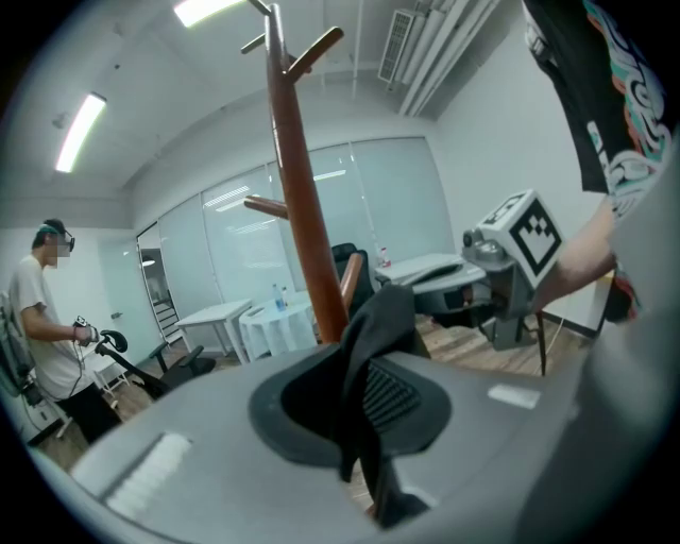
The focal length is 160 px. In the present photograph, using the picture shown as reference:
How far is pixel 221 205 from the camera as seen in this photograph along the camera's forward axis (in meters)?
1.80

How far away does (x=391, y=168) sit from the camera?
185.4 cm

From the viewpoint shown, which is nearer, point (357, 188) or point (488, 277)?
point (488, 277)

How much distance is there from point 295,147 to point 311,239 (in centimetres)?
9.0

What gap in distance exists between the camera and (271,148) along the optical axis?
174.3 cm

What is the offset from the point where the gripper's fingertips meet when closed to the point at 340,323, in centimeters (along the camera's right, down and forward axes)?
(-1.0, 0.1, 3.9)

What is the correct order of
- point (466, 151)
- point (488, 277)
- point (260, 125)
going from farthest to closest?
point (260, 125), point (466, 151), point (488, 277)

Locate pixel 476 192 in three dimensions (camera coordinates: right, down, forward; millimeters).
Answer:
(1649, -912, 1531)

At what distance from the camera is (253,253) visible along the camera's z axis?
188.3cm

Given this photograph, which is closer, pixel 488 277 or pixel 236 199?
pixel 488 277

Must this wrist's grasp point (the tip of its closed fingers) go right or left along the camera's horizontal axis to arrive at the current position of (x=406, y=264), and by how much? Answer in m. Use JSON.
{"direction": "right", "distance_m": 0.720}

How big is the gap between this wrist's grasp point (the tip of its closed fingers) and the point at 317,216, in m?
0.11

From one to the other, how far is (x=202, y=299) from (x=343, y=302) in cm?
275.6

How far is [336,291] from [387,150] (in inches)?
93.80

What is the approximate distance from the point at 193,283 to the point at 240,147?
2.09 metres

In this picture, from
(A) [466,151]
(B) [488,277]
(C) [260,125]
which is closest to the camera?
(B) [488,277]

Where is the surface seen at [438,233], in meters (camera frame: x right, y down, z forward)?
(1.294, -0.454, 1.961)

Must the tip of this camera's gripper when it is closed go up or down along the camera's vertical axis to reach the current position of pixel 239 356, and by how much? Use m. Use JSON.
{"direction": "down", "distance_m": 0.859}

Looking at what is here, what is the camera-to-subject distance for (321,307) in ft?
0.47

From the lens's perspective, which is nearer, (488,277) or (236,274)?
(488,277)

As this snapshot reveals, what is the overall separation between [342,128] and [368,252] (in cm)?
172.8

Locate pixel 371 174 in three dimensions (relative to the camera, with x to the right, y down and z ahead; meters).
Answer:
(0.364, -1.167, 1.854)

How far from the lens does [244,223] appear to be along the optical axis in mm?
1842

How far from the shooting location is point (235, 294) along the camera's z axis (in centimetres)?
191.9

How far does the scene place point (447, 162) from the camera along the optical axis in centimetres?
183.2

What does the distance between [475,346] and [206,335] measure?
3.43 meters

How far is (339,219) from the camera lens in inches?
74.65
